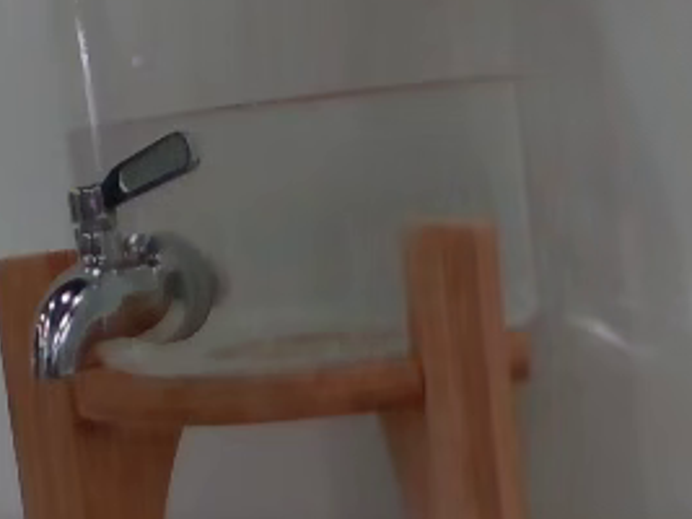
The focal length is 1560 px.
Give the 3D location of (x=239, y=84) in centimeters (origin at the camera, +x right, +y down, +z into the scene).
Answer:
(-3.1, -5.2, 46.2)

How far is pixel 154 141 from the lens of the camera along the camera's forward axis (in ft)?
1.533

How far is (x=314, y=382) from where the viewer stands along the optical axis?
0.451m

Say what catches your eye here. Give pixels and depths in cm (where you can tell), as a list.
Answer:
- clear dispenser (286, 32)
- faucet (107, 278): 44.8 cm

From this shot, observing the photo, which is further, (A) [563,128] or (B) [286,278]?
(A) [563,128]

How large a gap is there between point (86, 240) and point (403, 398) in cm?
10.2

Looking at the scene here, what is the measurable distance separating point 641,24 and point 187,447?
0.908 feet

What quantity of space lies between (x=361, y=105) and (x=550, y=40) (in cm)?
14.0

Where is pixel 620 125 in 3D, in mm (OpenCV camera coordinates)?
(99, -48, 575)

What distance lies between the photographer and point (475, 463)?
0.439 meters

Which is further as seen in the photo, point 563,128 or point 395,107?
point 563,128

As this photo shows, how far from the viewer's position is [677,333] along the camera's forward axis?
22.67 inches

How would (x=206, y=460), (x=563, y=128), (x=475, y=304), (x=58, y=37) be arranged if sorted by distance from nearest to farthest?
(x=475, y=304) → (x=58, y=37) → (x=563, y=128) → (x=206, y=460)

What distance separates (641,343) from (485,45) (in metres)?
0.148

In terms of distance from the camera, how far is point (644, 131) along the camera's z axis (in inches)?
22.48

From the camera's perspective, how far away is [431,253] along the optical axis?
1.448ft

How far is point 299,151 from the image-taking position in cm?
46.4

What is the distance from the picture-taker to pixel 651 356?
582 millimetres
